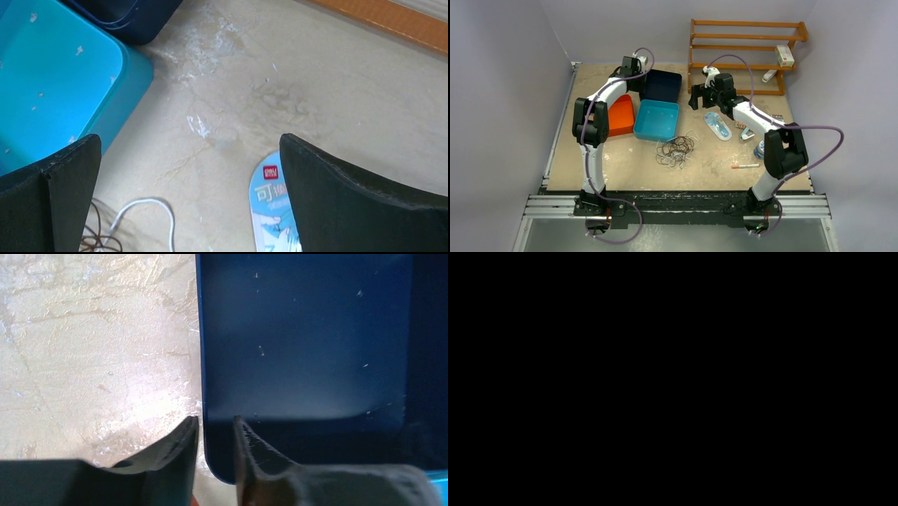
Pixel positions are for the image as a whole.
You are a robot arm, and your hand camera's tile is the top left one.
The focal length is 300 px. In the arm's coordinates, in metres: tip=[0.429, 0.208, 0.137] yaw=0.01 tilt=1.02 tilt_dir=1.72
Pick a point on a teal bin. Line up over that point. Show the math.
Teal bin: pixel (16, 75)
Going straight down, the gripper lands at: (221, 139)
Offset right in the image ≈ -0.215 m
Offset up in the image ≈ 0.067 m
Image right, in the arm's axes = (cos(yaw), sin(yaw)) = (cos(0.01), sin(0.01)) = (1.000, 0.010)
Image up, in the arm's axes = (-sin(yaw), cos(yaw)) = (-0.010, 1.000)
Move = offset right · image right + offset up · image up = -0.215 · (1.000, 0.010) + 0.067 · (-0.010, 1.000) = (-0.216, 0.065) m
Goal = tip + move = (0.429, 0.208) + (-0.216, 0.065) = (0.213, 0.273) m
Length of the move = √((-0.216)² + 0.065²) = 0.226 m
Lined up before moving (within 0.02 m)? 0.226 ≥ 0.02, so no
